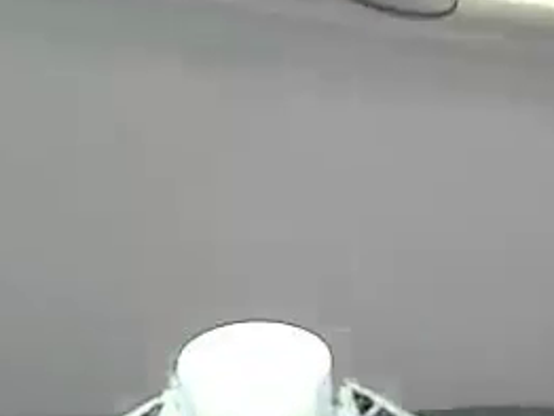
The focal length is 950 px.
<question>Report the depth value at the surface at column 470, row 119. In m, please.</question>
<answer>0.503 m</answer>
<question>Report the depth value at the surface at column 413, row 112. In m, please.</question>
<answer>0.490 m</answer>
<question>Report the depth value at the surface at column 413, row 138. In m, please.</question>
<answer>0.497 m</answer>
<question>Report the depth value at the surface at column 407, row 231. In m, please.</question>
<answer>0.526 m</answer>
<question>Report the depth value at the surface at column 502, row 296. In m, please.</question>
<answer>0.573 m</answer>
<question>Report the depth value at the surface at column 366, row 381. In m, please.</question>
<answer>0.573 m</answer>
